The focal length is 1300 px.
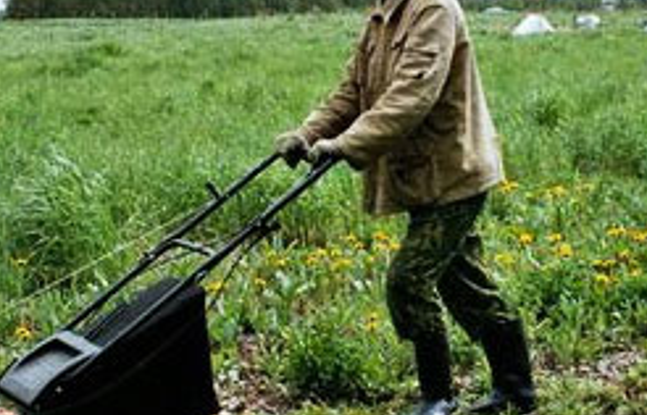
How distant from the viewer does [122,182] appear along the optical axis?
1097 centimetres

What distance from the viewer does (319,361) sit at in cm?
675

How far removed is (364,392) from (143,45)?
99.1 feet

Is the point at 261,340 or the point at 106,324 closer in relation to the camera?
the point at 106,324

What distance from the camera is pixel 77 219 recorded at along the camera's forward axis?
920 centimetres

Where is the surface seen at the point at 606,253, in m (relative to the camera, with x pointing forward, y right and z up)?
(8.59, 1.89, -0.31)

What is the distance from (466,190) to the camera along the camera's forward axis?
18.7 feet

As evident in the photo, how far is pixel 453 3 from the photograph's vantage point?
221 inches

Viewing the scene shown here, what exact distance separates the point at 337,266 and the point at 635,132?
4.74m

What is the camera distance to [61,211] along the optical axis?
9261mm

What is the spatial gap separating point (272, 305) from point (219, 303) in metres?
0.32

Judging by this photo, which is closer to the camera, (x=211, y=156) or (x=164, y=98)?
(x=211, y=156)

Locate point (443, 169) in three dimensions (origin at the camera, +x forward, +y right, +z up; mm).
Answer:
(5706, 527, 167)

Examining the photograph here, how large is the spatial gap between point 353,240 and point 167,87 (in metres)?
12.0

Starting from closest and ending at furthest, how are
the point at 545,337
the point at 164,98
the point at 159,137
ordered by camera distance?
the point at 545,337 < the point at 159,137 < the point at 164,98

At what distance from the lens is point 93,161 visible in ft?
40.0

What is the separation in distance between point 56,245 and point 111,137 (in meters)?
5.98

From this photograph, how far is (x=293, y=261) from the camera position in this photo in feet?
29.2

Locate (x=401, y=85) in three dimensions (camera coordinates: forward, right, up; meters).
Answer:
(5.49, 0.33, 0.52)

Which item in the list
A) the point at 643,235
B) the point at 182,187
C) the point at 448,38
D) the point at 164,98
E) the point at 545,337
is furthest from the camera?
the point at 164,98

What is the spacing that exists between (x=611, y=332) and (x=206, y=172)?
14.3ft

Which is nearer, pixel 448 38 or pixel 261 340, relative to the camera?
pixel 448 38

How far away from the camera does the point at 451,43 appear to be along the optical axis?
5526mm
